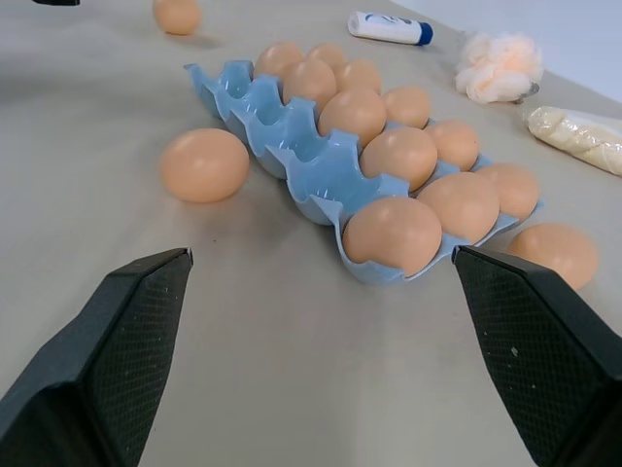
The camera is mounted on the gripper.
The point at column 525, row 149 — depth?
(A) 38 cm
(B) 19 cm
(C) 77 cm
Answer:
A
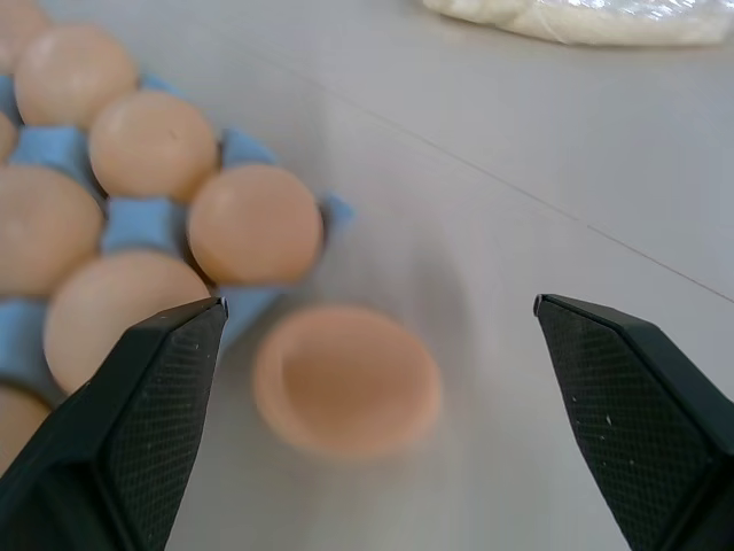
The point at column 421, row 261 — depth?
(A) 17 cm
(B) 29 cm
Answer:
A
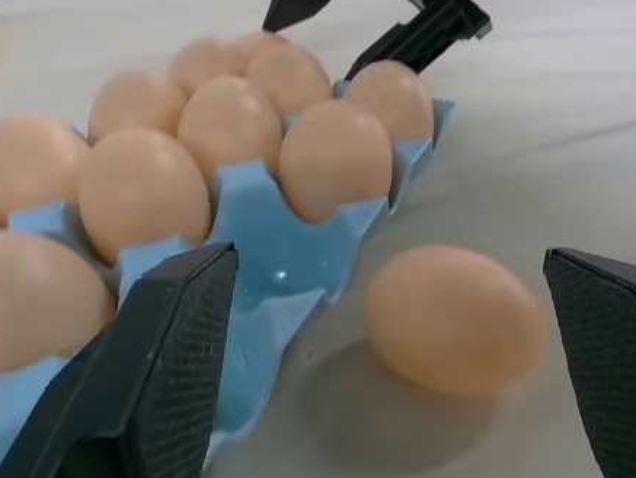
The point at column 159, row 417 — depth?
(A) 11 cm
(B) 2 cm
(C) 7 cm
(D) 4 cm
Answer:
C
